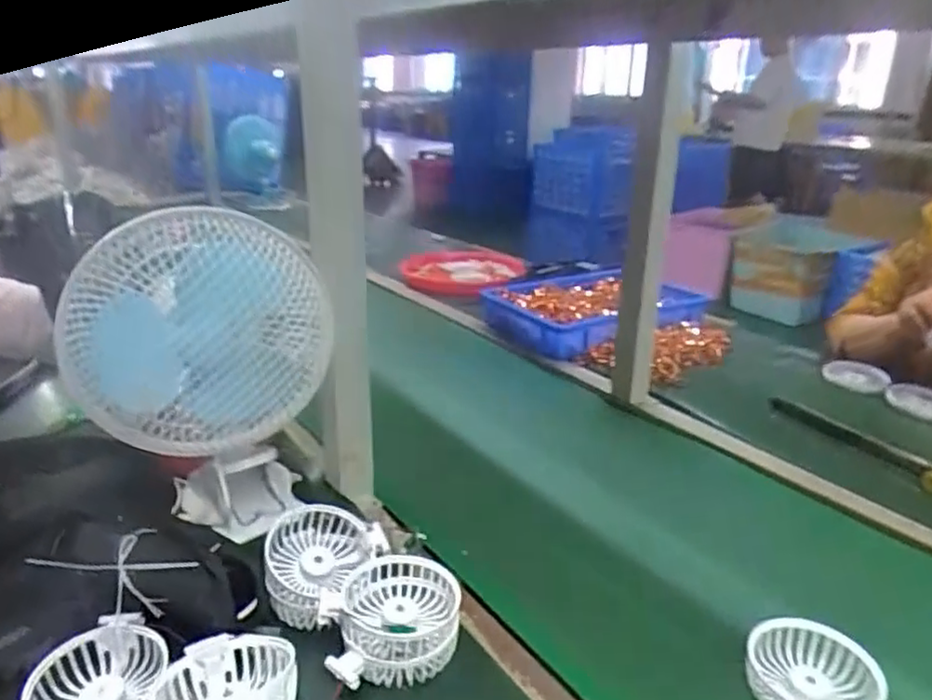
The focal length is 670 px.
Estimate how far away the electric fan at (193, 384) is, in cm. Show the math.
Endpoints: (234, 209), (234, 542)
True size ≈ 30.8 cm
Size in pixels = 542 − 209 = 333 px
Distance from the camera = focal length × true size ÷ size in pixels = 670 × 30.8 ÷ 333 = 62.0 cm
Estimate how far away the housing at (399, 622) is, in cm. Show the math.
Endpoints: (320, 617), (459, 617)
True size ≈ 10.8 cm
Size in pixels = 459 − 320 = 139 px
Distance from the camera = focal length × true size ÷ size in pixels = 670 × 10.8 ÷ 139 = 52.1 cm
